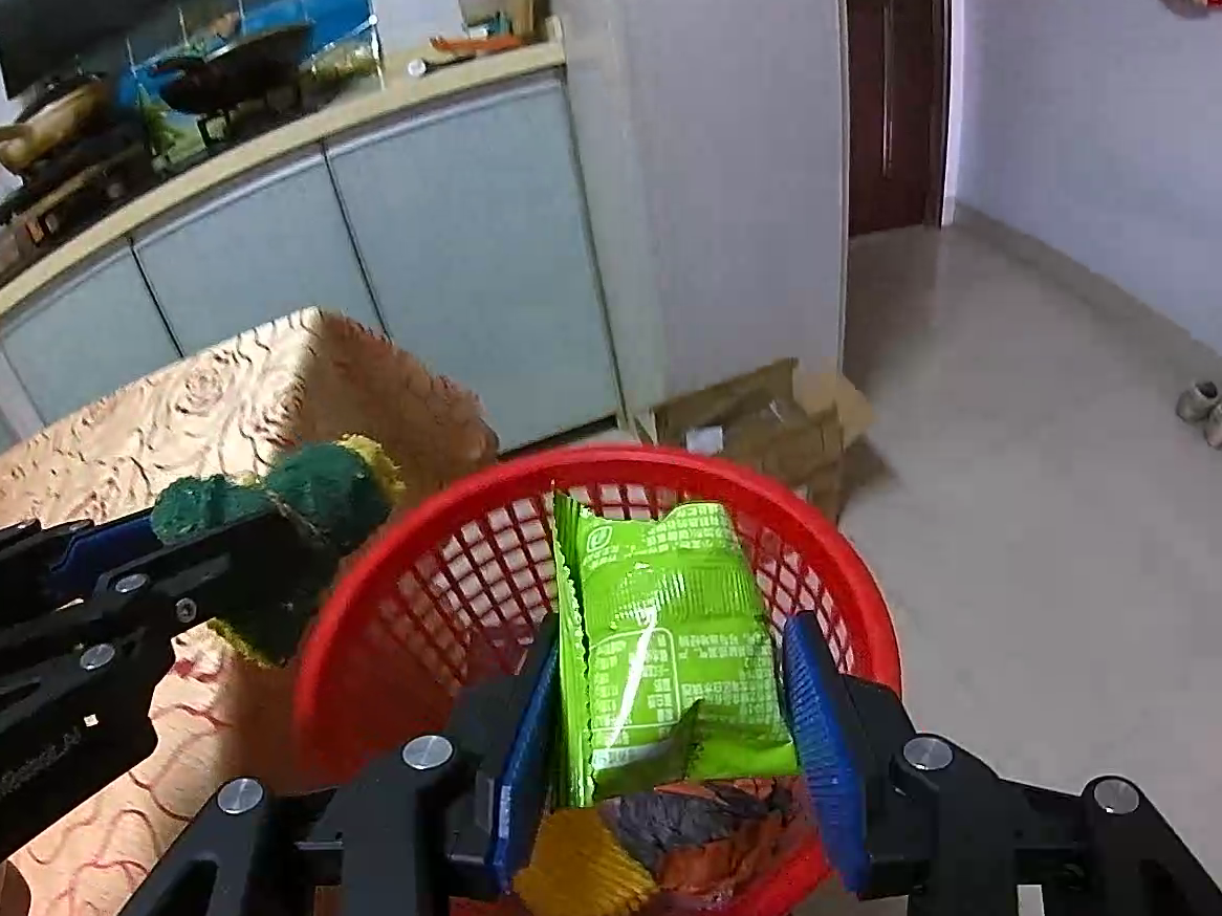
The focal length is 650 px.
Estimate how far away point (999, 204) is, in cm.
181.2
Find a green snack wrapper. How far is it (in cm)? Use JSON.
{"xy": [667, 654], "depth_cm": 9.8}
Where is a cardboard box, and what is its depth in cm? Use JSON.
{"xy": [789, 422], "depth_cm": 93.9}
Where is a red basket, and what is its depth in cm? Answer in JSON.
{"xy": [439, 607], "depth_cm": 26.1}
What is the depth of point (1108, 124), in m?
1.268
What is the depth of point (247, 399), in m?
0.334
